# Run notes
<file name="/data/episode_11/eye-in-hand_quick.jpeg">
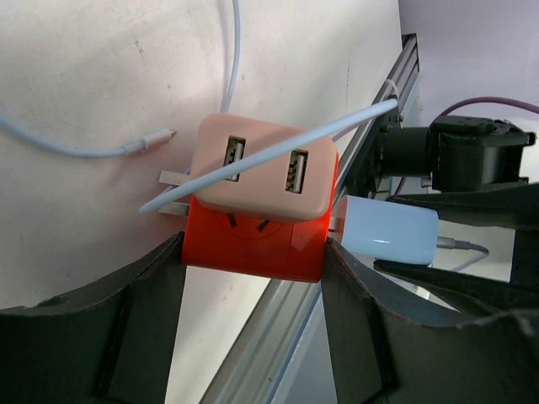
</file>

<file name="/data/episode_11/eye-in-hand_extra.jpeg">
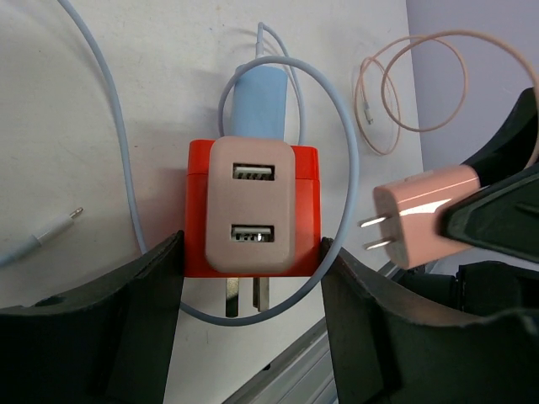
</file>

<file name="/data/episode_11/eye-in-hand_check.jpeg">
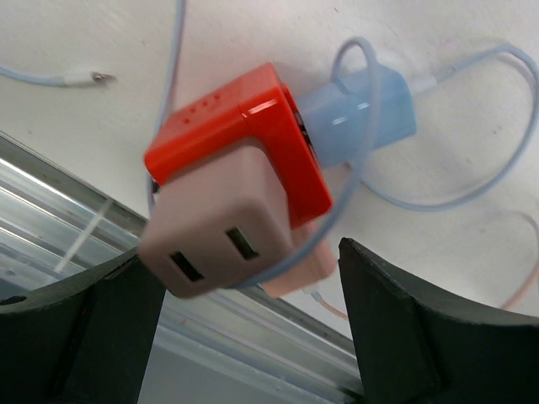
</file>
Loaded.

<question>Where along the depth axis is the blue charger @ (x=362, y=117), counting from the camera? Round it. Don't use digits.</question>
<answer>thirteen centimetres</answer>
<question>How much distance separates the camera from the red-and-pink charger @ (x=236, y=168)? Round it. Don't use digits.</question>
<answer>ten centimetres</answer>
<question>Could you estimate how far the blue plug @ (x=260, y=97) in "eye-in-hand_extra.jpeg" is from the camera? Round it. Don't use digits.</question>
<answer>sixteen centimetres</answer>
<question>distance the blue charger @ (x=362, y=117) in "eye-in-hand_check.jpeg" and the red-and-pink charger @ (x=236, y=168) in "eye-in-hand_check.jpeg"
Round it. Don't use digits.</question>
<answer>six centimetres</answer>
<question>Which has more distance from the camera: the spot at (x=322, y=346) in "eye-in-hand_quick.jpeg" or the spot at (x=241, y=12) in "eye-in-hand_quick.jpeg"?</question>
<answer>the spot at (x=322, y=346) in "eye-in-hand_quick.jpeg"</answer>
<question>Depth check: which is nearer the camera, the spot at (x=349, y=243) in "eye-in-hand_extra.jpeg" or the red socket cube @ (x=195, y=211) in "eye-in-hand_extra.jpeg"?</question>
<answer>the red socket cube @ (x=195, y=211) in "eye-in-hand_extra.jpeg"</answer>
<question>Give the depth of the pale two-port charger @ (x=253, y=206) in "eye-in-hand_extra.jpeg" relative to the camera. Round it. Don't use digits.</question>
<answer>twelve centimetres</answer>
